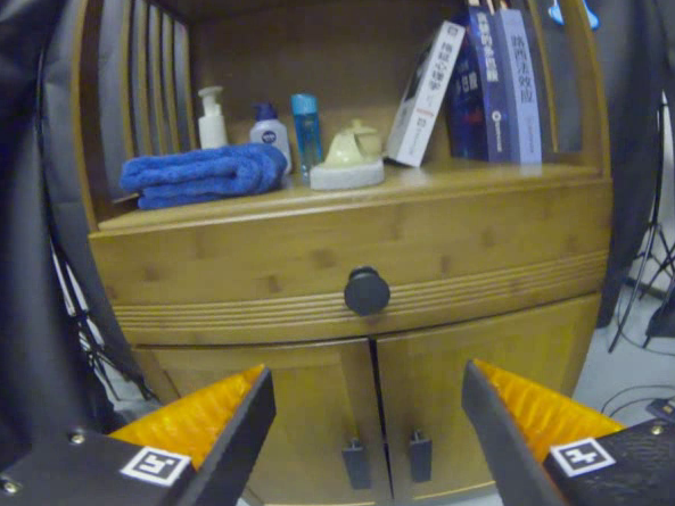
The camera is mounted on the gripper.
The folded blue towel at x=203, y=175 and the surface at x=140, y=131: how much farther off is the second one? 60 millimetres
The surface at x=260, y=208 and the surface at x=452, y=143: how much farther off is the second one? 257 millimetres
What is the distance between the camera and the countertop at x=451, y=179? 348 millimetres
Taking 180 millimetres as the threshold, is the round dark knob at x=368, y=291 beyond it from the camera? yes
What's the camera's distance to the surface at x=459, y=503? 567 millimetres
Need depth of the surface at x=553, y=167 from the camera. 358 millimetres
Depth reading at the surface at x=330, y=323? 351 millimetres
